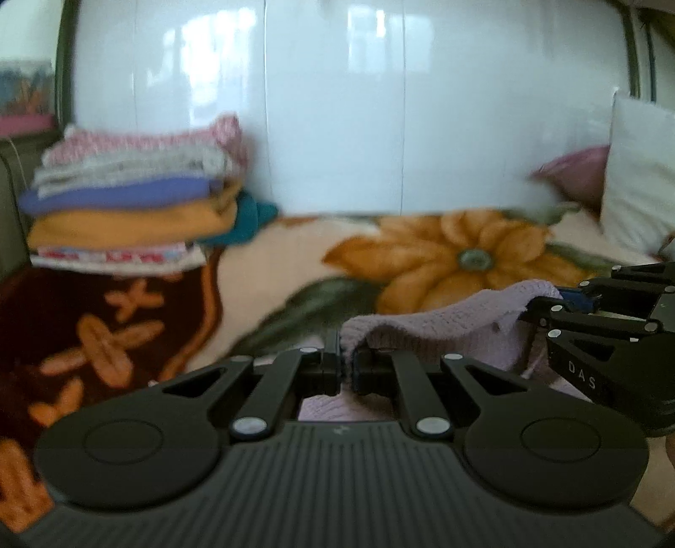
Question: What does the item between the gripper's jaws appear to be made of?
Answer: It appears to be made of a soft, textured fabric.

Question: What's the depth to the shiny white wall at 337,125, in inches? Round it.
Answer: 27

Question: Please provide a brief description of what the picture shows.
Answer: A black gripper is in contact with a piece of pale lilac fabric on a flower-patterned covering, with a stack of folded textiles to the left and pillows to the right in front of a glossy white wall.

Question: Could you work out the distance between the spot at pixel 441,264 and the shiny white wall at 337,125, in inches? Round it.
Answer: 16

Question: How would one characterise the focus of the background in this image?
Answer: The background appears soft and somewhat blurred.

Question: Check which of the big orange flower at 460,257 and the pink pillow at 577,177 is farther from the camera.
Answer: pink pillow

